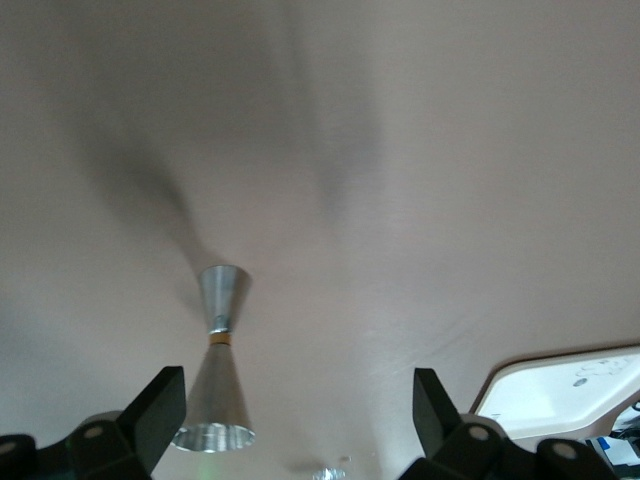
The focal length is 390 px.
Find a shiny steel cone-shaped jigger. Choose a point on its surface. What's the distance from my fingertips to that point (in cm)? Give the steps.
Where the fingertips would meet: at (298, 390), depth ≈ 16.4 cm
Shiny steel cone-shaped jigger: at (216, 425), depth ≈ 21.2 cm
Forward = object depth - fingertip depth = 21.2 - 16.4 = 4.8 cm
Right of the fingertips ≈ -4.8 cm
Down from the fingertips ≈ 3.8 cm
Distance = sqrt(forward^2 + right^2 + down^2) = sqrt(4.8^2 + (-4.8)^2 + 3.8^2) = 7.8 cm
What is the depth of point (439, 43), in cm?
18.0
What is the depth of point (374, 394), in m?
0.49
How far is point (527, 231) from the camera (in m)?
0.28
